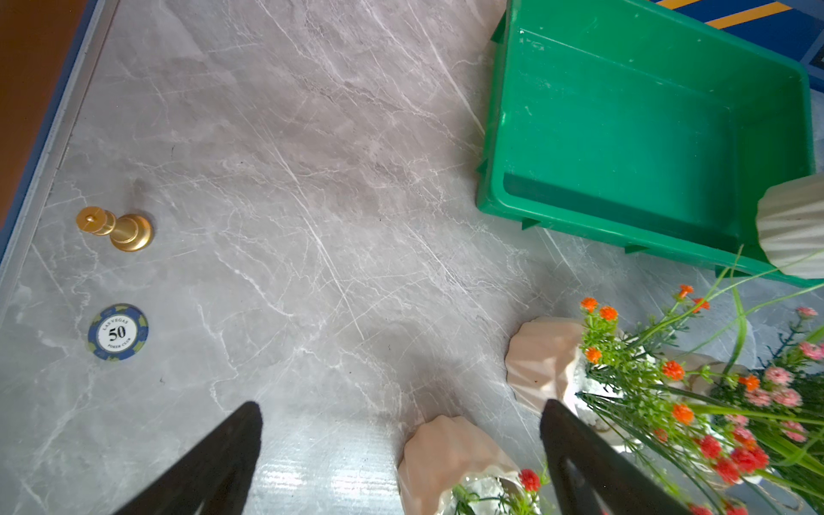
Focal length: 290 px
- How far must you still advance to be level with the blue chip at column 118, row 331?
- approx. 4.5 inches
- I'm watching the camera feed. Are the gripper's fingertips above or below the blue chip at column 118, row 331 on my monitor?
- below
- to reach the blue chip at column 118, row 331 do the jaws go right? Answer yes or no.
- no
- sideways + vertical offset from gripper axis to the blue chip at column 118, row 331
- 8.9 inches to the left, 2.6 inches down
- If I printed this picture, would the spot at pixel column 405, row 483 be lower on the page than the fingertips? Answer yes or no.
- yes
